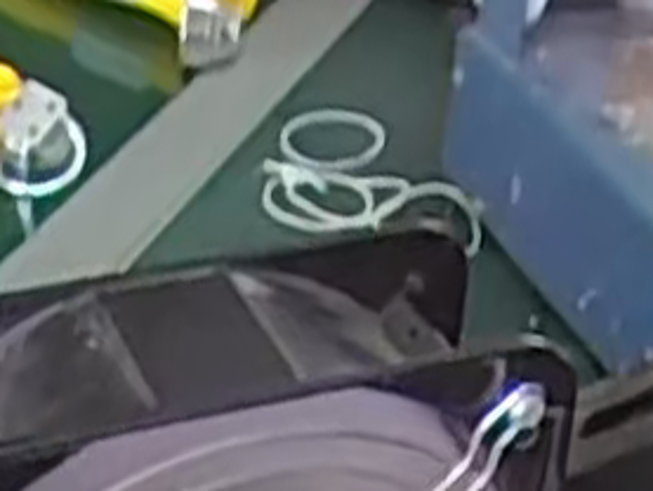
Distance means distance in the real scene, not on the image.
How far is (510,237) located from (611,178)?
6.5 centimetres

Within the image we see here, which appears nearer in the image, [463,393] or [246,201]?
[463,393]

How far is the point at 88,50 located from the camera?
34.41 inches

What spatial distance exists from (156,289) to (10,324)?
0.031 meters

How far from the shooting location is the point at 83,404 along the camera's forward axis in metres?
0.318

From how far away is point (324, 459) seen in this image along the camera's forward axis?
0.324 metres

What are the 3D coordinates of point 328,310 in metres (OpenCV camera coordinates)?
(0.000, 0.014, 0.364)

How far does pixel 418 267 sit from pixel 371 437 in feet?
0.206

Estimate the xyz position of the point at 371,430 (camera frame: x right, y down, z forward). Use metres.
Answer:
(0.009, 0.036, 0.326)

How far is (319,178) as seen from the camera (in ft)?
2.272

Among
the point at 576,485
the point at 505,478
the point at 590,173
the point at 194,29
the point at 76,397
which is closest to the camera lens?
the point at 76,397

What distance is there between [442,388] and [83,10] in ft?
1.941

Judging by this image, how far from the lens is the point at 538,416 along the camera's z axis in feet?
1.125

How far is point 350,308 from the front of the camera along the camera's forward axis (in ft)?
1.210

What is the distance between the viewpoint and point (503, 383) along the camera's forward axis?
340 millimetres

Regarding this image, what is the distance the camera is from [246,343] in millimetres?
333

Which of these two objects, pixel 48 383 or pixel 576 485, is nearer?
pixel 48 383

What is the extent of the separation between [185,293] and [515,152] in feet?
1.065

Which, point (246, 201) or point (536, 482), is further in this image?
point (246, 201)

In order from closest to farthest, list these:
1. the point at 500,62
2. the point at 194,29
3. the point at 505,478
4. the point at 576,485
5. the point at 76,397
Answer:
the point at 76,397 < the point at 505,478 < the point at 576,485 < the point at 500,62 < the point at 194,29

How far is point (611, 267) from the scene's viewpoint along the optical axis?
0.577m

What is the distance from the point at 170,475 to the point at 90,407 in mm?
21

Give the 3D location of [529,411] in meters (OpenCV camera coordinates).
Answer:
(0.040, 0.033, 0.342)
